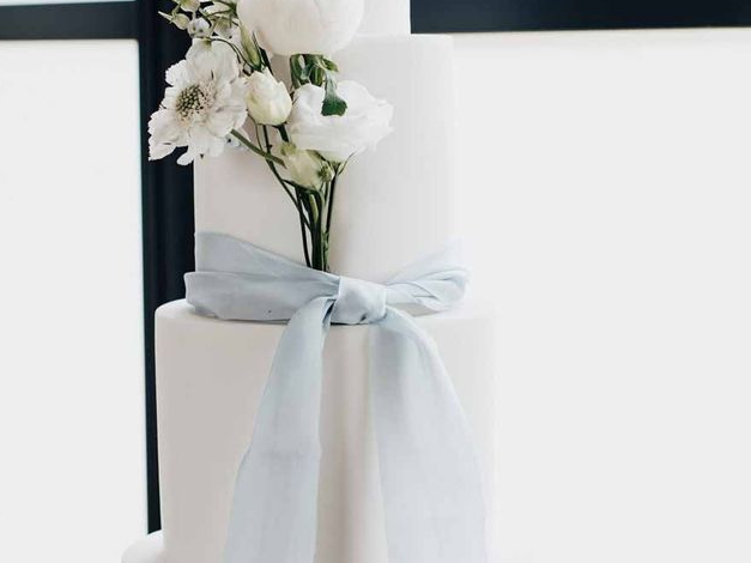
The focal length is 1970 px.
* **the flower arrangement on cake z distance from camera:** 112.4 cm
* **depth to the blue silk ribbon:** 114.6 cm
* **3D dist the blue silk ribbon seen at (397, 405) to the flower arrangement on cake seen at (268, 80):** 20.4 cm
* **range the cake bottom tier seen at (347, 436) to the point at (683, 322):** 28.6 cm
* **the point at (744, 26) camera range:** 126.8 cm
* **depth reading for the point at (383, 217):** 118.4 cm
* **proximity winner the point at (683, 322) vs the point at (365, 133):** the point at (365, 133)
